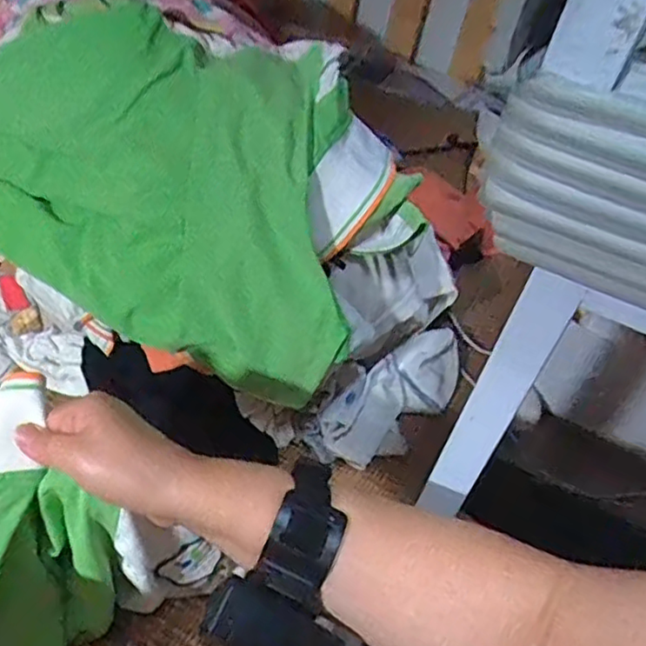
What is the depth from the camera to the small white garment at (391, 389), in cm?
62.1
